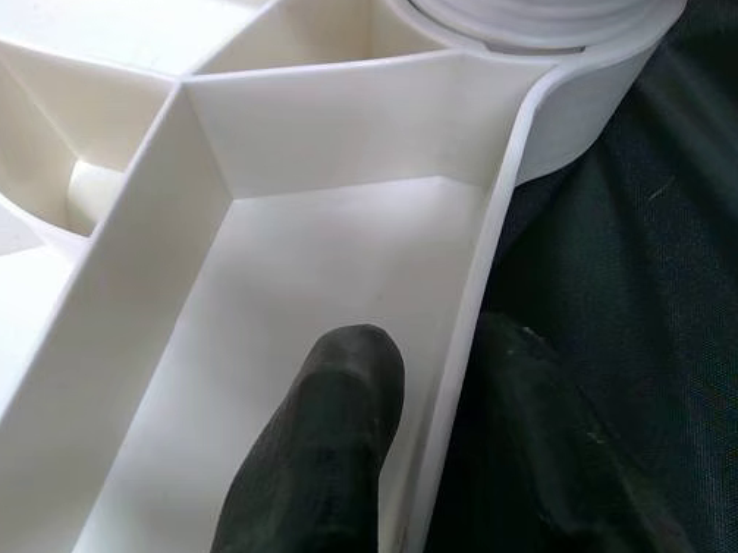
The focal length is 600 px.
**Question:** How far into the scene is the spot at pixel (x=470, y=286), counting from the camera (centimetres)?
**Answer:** approximately 8.8 centimetres

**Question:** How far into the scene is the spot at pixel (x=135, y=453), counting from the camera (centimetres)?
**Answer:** approximately 11.6 centimetres

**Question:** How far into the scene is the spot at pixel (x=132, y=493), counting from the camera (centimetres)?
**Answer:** approximately 11.3 centimetres

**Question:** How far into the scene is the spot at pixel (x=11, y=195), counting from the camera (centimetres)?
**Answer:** approximately 12.8 centimetres

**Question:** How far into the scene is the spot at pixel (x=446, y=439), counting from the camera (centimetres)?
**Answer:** approximately 7.3 centimetres

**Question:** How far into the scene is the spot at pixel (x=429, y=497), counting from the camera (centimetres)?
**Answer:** approximately 7.1 centimetres

